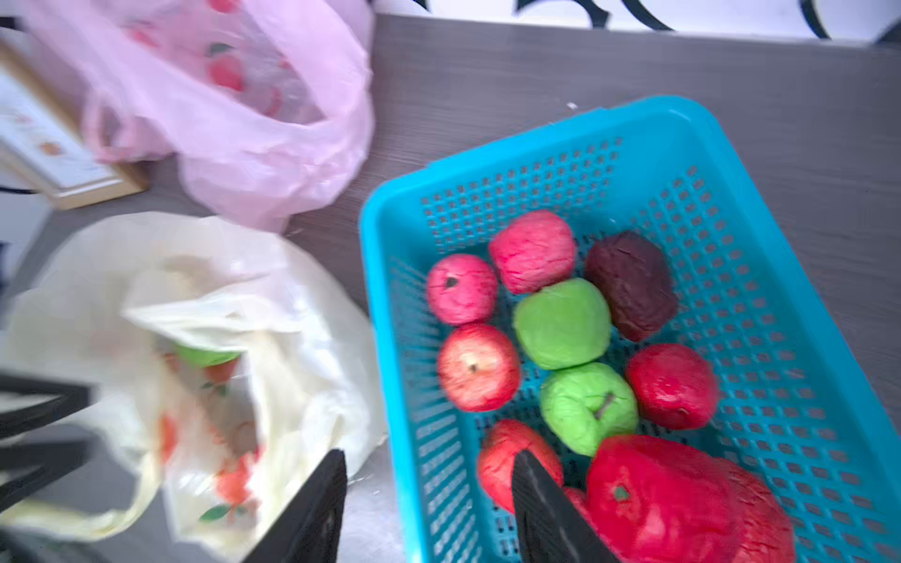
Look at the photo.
1. Which side edge, left or right, could the green apple at pixel (x=589, y=407) reach with the shorter sideways trip?
Right
2. Which way should the camera pan to push the green apple at pixel (x=589, y=407) further from the centre of the view, left or right?
Left
